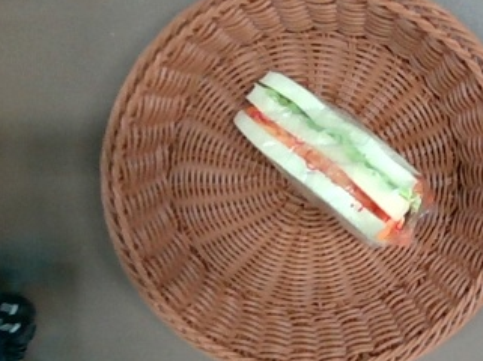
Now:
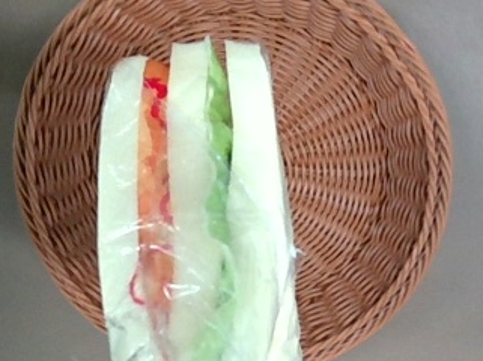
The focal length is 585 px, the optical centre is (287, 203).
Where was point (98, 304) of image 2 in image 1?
[221, 342]
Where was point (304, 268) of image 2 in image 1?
[402, 254]
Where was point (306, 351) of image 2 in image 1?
[429, 331]
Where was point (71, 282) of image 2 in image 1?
[191, 329]
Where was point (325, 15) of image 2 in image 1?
[354, 11]
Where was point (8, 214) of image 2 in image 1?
[115, 285]
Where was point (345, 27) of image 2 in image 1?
[375, 16]
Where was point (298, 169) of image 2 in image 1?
hidden
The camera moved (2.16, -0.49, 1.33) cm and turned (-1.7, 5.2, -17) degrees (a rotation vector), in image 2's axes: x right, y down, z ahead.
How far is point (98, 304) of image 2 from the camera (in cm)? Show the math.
In image 1: (221, 342)
Lens distortion: small
Corrected for the turn = (221, 342) rotated by (1.7, -5.2, 17) degrees = (132, 293)
Shift in x = 132 - 98 = 34 px
Pixels from centre = 132 - 287 = -155 px
Depth = (focal length · move right - pixels from centre · move ahead) / shift = (585 · 2.16 - (-155) · 1.33) / 34 = (1263.6 - (-206.15)) / 34 = 1469.75 / 34 = 43.2 cm
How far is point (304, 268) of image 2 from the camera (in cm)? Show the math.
In image 1: (402, 254)
Lens distortion: small
Corrected for the turn = (402, 254) rotated by (1.7, -5.2, 17) degrees = (331, 259)
Shift in x = 331 - 304 = 27 px
Pixels from centre = 331 - 287 = 44 px
Depth = (focal length · move right - pixels from centre · move ahead) / shift = (585 · 2.16 - 44 · 1.33) / 27 = (1263.6 - 58.52) / 27 = 1205.08 / 27 = 44.6 cm
